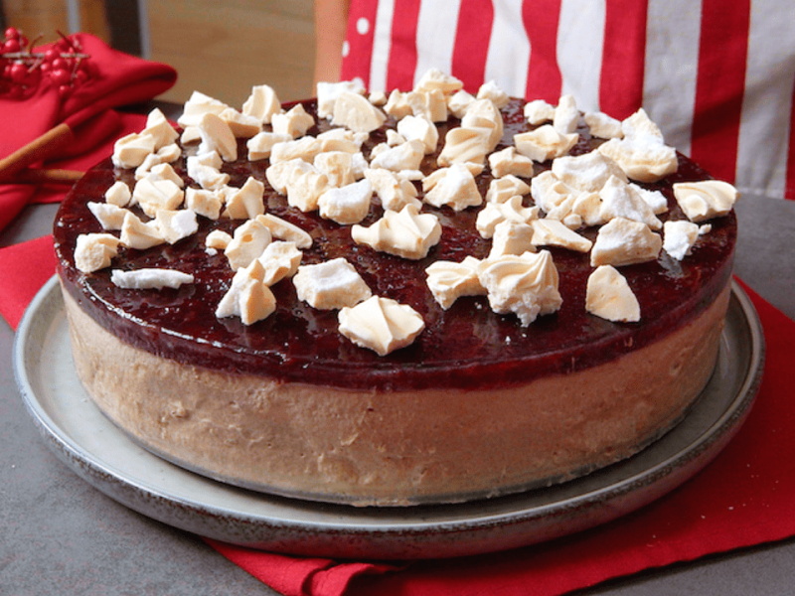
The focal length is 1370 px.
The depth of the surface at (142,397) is 48.4 centimetres.
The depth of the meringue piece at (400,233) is 50.9 centimetres.
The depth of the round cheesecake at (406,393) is 44.7 centimetres.
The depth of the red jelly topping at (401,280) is 49.2 centimetres.
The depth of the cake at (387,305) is 46.2 centimetres.
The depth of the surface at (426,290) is 48.5 centimetres.
